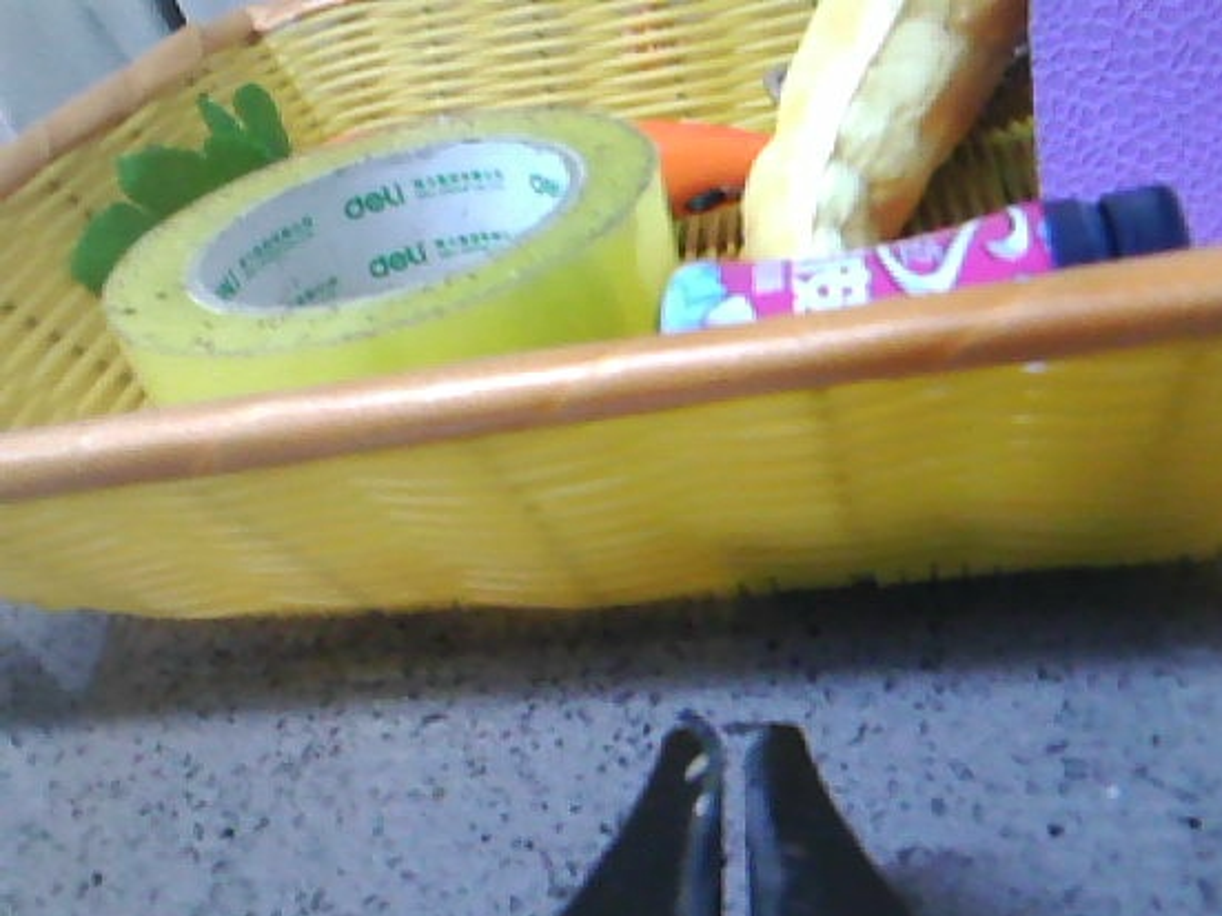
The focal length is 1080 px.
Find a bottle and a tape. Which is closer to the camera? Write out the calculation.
Bottle: at (1032, 238), depth ~ 16.3 cm
Tape: at (431, 242), depth ~ 26.5 cm
Comparison: 16.3 < 26.5
Closer: bottle
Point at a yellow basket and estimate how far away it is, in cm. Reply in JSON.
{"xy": [1209, 400], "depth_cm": 12.7}
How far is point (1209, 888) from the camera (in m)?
0.139
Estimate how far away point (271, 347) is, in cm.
18.1
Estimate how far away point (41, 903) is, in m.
0.173
